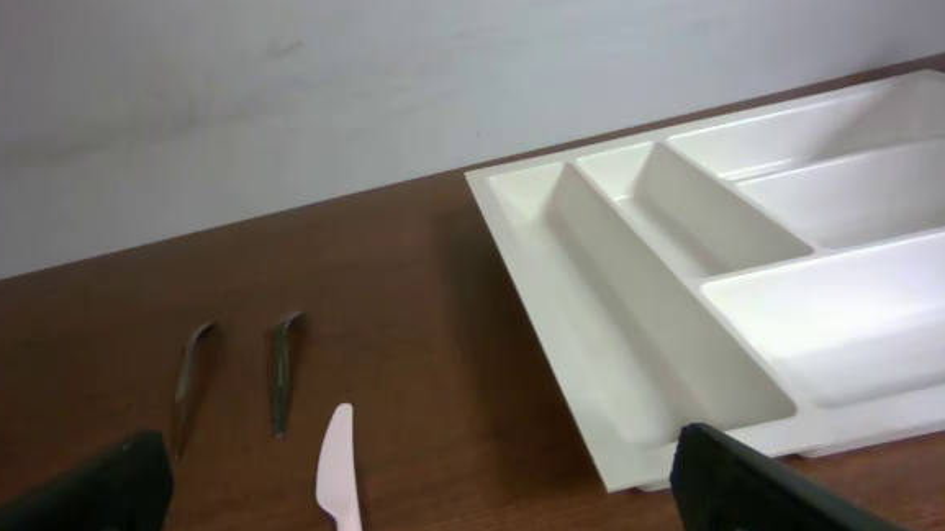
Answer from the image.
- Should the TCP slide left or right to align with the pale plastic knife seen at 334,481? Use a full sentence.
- To reach the pale plastic knife seen at 334,481, the hand has to go left.
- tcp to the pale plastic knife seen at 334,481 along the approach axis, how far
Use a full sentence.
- Measured along the approach axis, the fingertips are short of the pale plastic knife seen at 334,481 by 13.9 cm.
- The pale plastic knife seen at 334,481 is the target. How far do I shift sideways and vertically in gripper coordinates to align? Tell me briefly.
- Move the gripper 5.0 cm left and 16.1 cm down.
